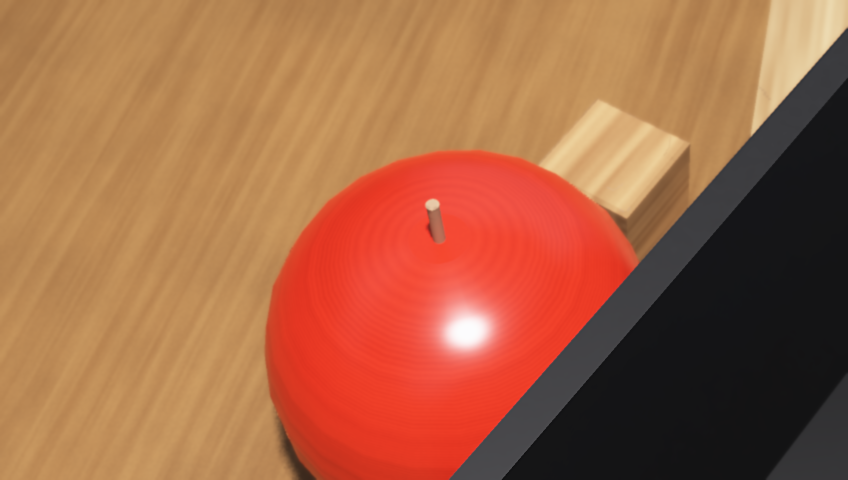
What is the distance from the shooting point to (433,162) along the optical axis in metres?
0.279

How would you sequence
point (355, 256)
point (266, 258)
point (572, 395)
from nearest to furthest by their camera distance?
point (572, 395), point (355, 256), point (266, 258)

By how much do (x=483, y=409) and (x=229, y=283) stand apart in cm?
11.9

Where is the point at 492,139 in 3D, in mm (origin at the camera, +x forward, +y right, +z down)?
(370, 18, -26)

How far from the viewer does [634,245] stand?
0.330 metres

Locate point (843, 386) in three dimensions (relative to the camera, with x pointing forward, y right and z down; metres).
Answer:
(0.311, 0.092, 0.032)

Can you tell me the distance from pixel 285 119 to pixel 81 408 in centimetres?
9.7

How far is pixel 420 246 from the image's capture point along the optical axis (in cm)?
26.1

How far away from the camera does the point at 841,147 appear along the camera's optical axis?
225 mm

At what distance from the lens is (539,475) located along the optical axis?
189 millimetres

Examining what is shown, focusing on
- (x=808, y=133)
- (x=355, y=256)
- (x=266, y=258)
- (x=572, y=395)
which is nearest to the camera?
(x=572, y=395)

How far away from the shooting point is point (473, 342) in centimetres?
25.2

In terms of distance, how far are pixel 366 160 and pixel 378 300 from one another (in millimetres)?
118

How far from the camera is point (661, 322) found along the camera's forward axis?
19.8 centimetres

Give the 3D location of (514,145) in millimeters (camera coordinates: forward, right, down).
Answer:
(368, 23, -24)

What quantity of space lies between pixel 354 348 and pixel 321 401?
0.013 m

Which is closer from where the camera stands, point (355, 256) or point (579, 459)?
point (579, 459)

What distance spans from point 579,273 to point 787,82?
5.26 inches

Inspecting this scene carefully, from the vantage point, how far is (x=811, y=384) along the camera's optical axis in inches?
11.43

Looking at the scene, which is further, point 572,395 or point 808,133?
point 808,133

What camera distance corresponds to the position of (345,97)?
0.386 metres
